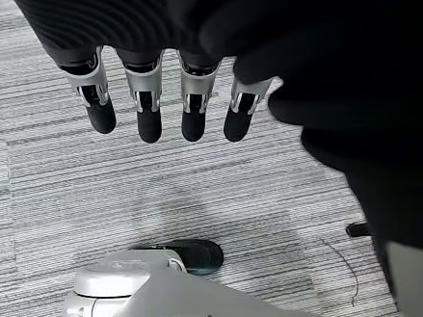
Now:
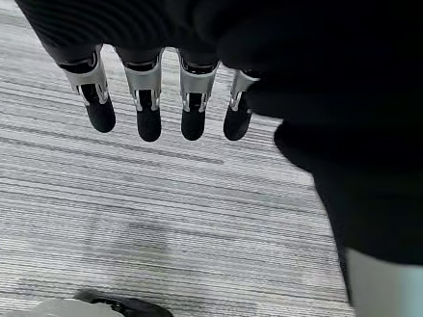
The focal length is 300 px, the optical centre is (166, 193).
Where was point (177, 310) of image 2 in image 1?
[218, 238]
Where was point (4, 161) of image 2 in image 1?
[20, 161]
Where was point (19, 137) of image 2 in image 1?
[25, 135]
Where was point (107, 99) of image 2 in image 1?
on the gripper
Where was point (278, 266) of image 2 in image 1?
[299, 171]
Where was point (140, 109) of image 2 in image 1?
on the gripper
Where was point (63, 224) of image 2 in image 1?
[92, 199]
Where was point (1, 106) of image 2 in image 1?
out of view
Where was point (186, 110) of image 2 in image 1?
on the gripper
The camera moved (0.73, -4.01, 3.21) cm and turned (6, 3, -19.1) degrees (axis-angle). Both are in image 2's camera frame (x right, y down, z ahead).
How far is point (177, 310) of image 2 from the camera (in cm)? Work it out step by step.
Same point in image 1: (218, 238)
Lens distortion: small
With the camera's turn undone = (218, 238) rotated by (-6, -3, 19.1) degrees = (180, 282)
Parallax in y = 282 - 310 = -28 px
Pixels from centre = 282 - 193 = 89 px
Depth = (focal length × move down - pixels from centre × move ahead) / parallax = (300 × (-4.01) - 89 × 3.21) / (-28) = (-1203 - 285.69) / (-28) = -1488.69 / (-28) = 53.2 cm
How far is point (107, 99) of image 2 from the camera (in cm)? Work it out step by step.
Same point in image 1: it moves with the camera, so can't triangulate
Depth by eye ≈ 16.1 cm
